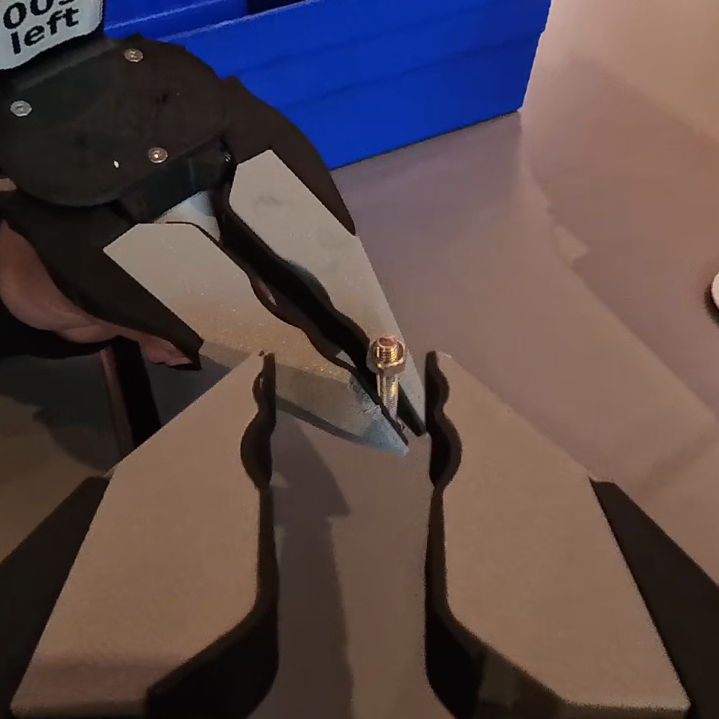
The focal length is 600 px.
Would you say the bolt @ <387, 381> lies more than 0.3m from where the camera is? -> No.
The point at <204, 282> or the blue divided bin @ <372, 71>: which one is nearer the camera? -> Closer: the point at <204, 282>
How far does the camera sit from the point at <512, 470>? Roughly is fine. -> Roughly 9cm.
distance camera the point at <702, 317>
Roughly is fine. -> 30cm.
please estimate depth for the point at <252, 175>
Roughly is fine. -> Estimated at 19cm.
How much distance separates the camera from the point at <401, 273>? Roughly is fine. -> Somewhere near 34cm.
